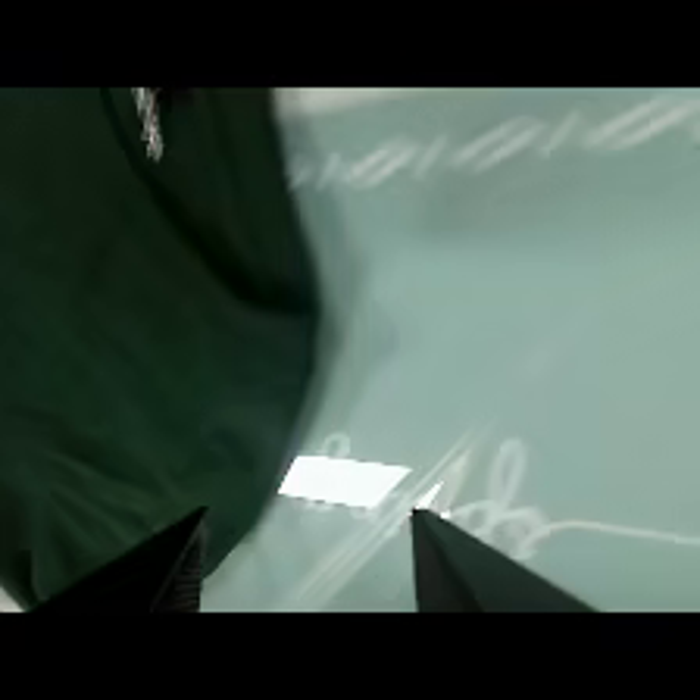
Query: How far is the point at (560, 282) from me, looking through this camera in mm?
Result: That's 196 millimeters.
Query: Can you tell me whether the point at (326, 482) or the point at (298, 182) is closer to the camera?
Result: Should be the point at (298, 182).
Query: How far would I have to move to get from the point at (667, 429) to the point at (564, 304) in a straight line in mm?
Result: About 44 millimeters apart.
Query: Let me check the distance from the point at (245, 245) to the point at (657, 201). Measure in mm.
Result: The distance is about 134 millimeters.
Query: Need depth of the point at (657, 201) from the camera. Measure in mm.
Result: Around 173 millimeters.
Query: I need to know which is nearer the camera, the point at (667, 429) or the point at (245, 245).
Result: the point at (667, 429)
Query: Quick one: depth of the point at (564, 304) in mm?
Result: The point at (564, 304) sits about 198 millimeters away.
